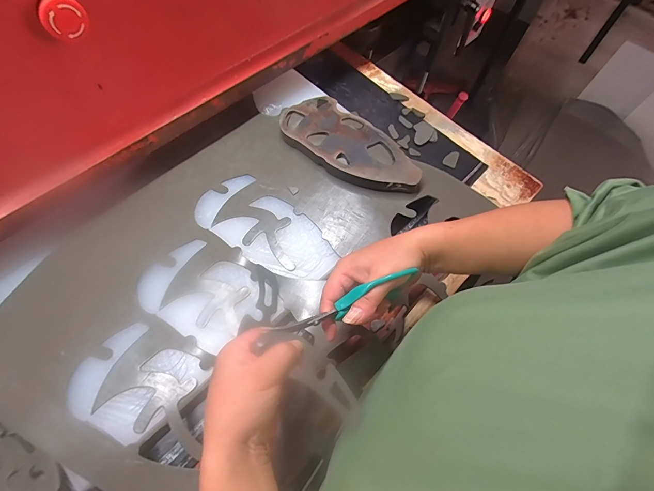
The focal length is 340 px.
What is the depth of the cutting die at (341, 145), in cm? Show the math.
Opposite edges: (290, 107), (414, 192)
Actual span ≈ 24.2 cm
Apparent span = √((414 - 290)² + (192 - 107)²) = 150 px
Depth = focal length × actual span / apparent span = 340 × 24.2 / 150 = 54.9 cm
